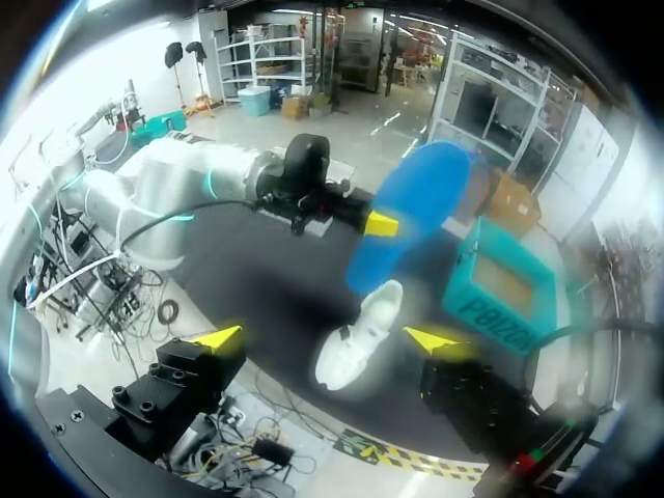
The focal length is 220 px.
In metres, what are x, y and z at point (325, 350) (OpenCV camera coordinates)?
(0.001, 0.230, 0.468)

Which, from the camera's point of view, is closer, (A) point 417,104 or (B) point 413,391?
(B) point 413,391

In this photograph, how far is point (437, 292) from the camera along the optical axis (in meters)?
0.59

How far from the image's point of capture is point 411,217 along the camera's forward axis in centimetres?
24.2

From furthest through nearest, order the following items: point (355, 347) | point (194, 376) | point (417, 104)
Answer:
point (417, 104) → point (355, 347) → point (194, 376)

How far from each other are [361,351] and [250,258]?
1.385 feet

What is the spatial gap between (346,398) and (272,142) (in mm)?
2867

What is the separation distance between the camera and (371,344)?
1.271 feet

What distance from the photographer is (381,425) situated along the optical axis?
38.3 centimetres

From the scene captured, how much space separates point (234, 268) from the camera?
0.62m

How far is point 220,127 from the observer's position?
300.2 cm

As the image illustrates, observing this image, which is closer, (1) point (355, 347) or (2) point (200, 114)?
(1) point (355, 347)

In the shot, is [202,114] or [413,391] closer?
[413,391]

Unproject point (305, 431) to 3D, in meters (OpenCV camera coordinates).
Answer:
(-0.101, 0.943, 0.853)

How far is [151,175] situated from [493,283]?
92.5 centimetres

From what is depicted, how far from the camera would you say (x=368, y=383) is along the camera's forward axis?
44.9cm

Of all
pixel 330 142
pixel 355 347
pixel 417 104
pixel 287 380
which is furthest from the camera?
pixel 417 104

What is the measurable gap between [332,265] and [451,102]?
278.8cm

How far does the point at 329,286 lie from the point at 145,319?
1.54 meters

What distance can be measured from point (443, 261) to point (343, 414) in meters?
0.55

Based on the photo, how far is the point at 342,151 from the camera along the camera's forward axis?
2.46m

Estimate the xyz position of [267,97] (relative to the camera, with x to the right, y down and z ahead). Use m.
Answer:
(-1.001, -2.656, 3.026)

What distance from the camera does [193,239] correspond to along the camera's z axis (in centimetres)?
67.9
